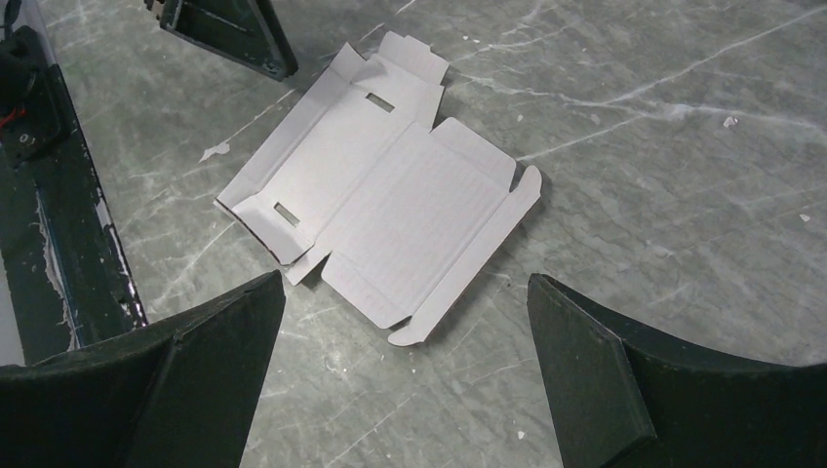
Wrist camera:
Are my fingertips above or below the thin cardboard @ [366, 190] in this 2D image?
Below
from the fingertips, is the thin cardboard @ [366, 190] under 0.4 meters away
Yes
